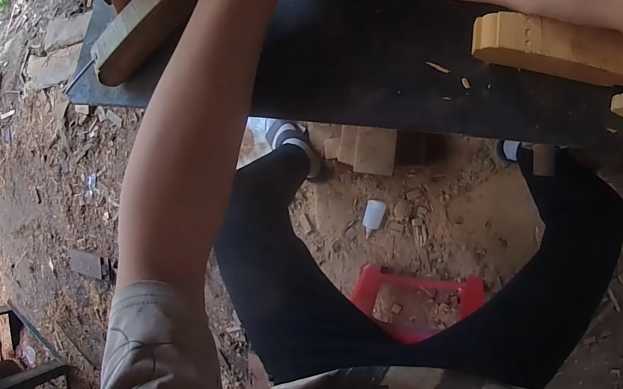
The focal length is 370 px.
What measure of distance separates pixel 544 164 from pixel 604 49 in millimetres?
430

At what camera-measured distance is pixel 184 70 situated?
8.06 inches

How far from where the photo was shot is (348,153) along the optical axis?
0.933 m

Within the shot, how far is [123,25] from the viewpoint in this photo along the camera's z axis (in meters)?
0.240

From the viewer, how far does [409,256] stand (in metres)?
1.014

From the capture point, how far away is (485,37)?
0.176 metres

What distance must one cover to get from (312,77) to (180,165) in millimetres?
103

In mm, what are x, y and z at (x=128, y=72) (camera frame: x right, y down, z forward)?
(-156, -96, 269)

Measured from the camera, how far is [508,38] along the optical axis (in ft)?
0.546

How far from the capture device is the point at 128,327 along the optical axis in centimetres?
21.3

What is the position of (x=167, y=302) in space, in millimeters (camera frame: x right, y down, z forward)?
(-97, 75, 228)

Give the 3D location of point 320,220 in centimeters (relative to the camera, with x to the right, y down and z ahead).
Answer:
(2.7, 7.8, 110.2)

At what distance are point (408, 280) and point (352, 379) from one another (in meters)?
0.679

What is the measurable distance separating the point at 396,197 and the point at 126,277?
34.02 inches

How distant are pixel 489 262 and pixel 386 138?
1.527 ft

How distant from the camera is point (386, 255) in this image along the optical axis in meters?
1.034

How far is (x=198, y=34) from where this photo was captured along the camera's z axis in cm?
20.0

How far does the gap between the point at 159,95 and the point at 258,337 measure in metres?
0.446
